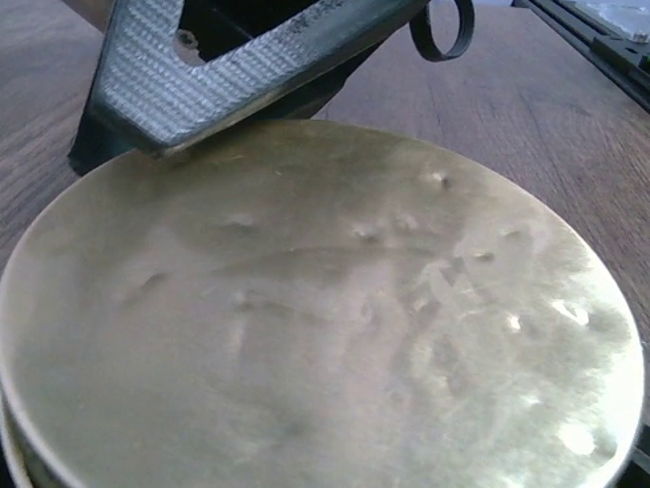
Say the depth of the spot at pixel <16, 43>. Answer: About 0.335 m from the camera.
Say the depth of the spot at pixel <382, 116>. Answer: About 0.287 m from the camera.
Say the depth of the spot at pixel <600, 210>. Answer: About 0.223 m from the camera.
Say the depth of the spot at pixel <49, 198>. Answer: About 0.194 m from the camera.
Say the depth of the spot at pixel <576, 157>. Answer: About 0.264 m from the camera.
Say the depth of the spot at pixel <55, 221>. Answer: About 0.079 m from the camera.
